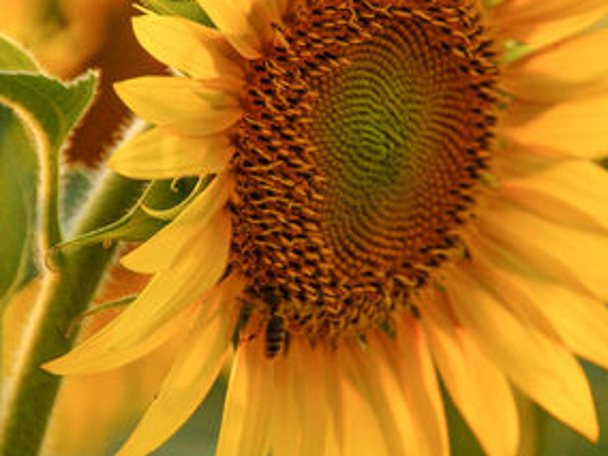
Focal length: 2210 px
How far from the camera would you say the bee is? Measure in centimeters. No need to be exact. Spell it out. Answer: forty-seven centimetres
How far are the flower disc near (360, 142) and the bee near (272, 322) from each other? Measure in centimeters. No need to be exact. Spell it out. Answer: four centimetres
